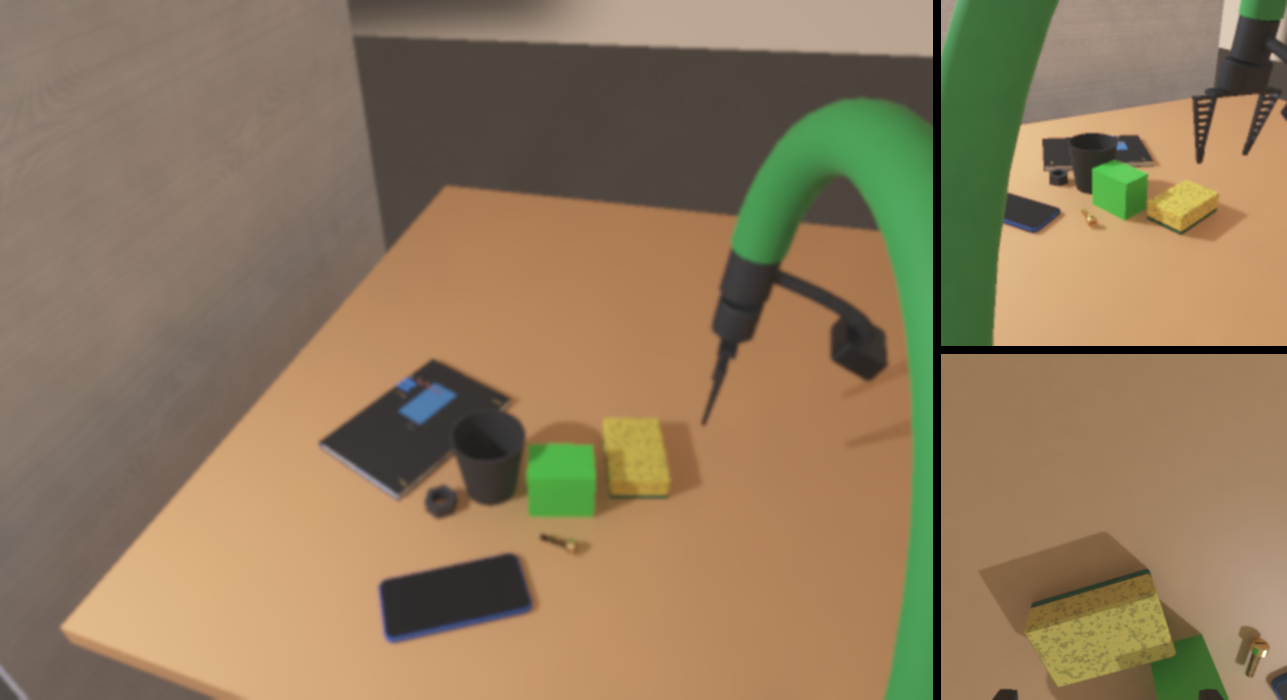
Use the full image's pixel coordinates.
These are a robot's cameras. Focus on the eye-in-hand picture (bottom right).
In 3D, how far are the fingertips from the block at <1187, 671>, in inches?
5.8
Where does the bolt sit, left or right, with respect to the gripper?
right
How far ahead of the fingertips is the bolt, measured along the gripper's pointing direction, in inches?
4.8
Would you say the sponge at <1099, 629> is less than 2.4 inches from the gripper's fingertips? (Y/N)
N
